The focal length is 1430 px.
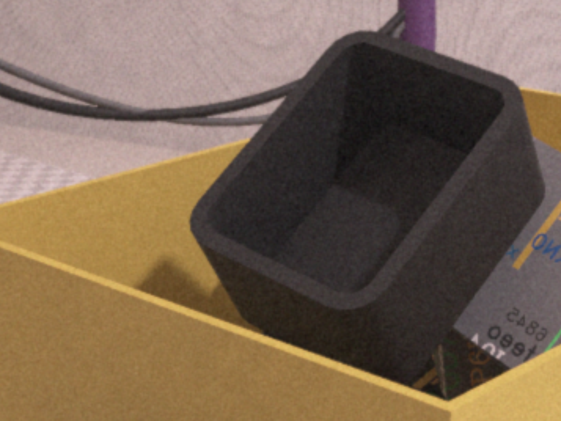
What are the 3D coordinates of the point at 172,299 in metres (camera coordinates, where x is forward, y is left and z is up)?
(0.762, 0.058, -0.047)

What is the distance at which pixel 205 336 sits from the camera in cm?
53.0

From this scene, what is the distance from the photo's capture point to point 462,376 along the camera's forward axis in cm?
67.6

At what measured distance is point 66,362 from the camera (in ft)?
1.969

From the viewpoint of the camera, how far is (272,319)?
23.99 inches

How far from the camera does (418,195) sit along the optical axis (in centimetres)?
64.6

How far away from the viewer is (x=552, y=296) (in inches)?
24.98

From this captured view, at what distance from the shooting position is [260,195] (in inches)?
24.60

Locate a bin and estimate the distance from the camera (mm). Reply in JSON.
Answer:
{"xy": [363, 200], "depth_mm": 654}

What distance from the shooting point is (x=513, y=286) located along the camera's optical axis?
645 mm

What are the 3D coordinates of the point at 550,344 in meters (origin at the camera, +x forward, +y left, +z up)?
(0.626, -0.119, -0.059)
